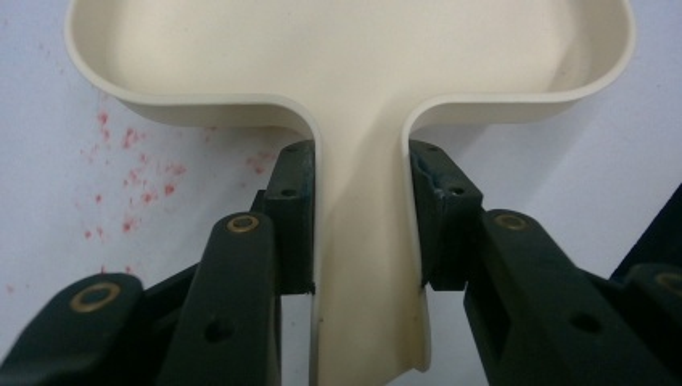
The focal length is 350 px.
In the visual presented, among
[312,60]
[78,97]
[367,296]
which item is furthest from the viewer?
[78,97]

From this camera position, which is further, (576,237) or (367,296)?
(576,237)

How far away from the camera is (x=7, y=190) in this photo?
5.83 inches

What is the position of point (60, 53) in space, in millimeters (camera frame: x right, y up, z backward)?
(-119, 59, -147)

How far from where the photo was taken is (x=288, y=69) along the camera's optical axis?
126 mm

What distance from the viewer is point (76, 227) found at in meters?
0.149

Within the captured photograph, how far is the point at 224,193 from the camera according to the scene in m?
0.149

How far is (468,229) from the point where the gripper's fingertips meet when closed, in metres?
0.047

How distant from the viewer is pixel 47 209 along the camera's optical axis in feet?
0.488

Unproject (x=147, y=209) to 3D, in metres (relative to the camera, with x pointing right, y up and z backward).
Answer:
(-0.083, -0.007, -0.149)

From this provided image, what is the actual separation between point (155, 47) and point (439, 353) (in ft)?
0.555

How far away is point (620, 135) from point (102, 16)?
0.669ft

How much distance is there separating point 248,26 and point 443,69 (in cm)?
7.4

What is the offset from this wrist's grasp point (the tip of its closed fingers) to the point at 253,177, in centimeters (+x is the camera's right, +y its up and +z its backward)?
(-4.2, 0.2, -4.1)

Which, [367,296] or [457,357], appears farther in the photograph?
[457,357]

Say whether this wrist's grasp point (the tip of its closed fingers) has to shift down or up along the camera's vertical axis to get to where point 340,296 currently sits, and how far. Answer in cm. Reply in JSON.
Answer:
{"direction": "down", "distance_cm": 3.3}

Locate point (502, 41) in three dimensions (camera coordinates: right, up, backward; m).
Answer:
(0.060, 0.056, -0.128)

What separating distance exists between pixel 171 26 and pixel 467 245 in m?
0.131

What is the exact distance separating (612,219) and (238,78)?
0.166 m

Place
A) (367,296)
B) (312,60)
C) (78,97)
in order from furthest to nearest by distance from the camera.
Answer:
(78,97) > (312,60) > (367,296)

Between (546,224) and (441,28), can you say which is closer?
(441,28)

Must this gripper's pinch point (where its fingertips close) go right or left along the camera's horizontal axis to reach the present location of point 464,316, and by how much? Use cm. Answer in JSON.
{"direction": "right", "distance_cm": 4.9}

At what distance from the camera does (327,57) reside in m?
0.127

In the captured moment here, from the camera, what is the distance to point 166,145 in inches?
5.84

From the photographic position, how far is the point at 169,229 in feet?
0.490

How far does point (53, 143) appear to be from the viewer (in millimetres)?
148

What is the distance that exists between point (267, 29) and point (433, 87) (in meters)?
0.065
